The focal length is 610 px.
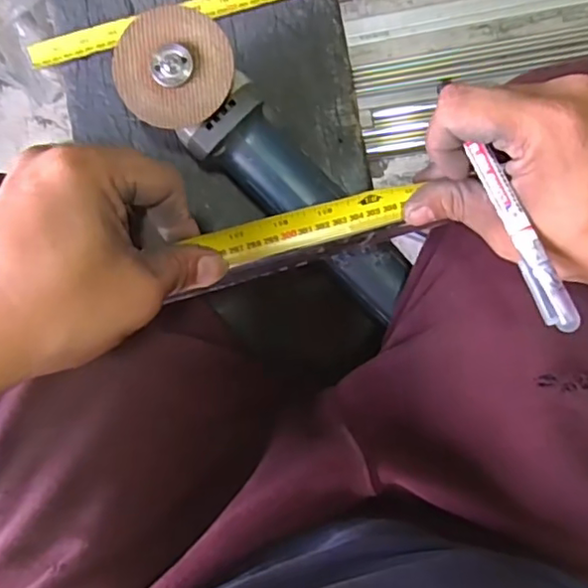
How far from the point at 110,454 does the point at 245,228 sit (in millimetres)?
151

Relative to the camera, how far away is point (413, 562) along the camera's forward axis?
0.970ft

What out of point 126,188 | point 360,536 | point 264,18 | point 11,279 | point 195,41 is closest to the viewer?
point 11,279

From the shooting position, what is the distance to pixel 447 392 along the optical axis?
0.364 metres

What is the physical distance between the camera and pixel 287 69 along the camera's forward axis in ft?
1.701

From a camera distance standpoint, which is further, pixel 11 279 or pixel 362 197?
pixel 362 197

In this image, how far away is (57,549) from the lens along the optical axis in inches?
13.58

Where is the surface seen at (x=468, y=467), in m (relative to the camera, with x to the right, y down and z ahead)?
(0.100, 0.100, 0.351)

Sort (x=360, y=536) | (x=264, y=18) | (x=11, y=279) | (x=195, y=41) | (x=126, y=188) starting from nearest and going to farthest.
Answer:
(x=11, y=279) < (x=126, y=188) < (x=360, y=536) < (x=195, y=41) < (x=264, y=18)

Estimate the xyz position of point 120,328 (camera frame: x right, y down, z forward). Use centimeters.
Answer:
(-7.6, 1.5, 27.8)

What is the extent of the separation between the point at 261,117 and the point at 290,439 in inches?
9.35

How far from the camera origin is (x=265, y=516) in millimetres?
344

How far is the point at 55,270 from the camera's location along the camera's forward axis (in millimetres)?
255

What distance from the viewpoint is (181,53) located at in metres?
0.430

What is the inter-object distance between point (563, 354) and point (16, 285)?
28.0 centimetres

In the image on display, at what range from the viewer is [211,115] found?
44.3 centimetres

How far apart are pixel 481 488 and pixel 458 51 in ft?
2.337

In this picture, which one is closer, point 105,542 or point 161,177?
point 161,177

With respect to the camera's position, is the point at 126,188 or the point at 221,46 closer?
the point at 126,188

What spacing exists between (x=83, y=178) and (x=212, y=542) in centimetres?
20.2

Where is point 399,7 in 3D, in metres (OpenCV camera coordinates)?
(0.156, -0.423, 0.882)

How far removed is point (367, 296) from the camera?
47.4 cm

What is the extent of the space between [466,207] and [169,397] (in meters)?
0.213
